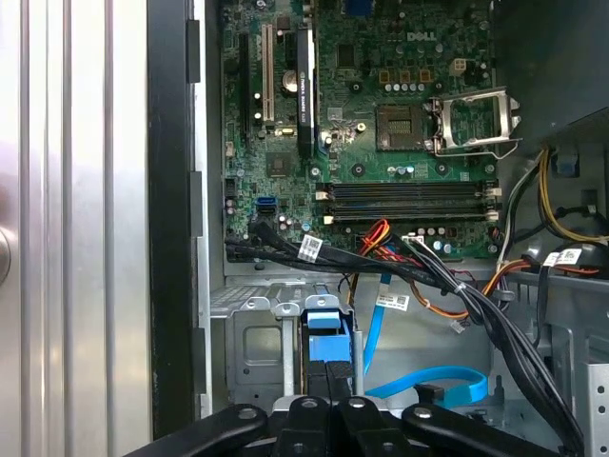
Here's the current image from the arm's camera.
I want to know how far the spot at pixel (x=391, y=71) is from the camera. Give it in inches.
Approximately 13.4 in
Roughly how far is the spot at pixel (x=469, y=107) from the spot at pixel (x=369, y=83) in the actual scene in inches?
Approximately 3.7 in
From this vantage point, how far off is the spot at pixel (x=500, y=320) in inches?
Approximately 10.1 in
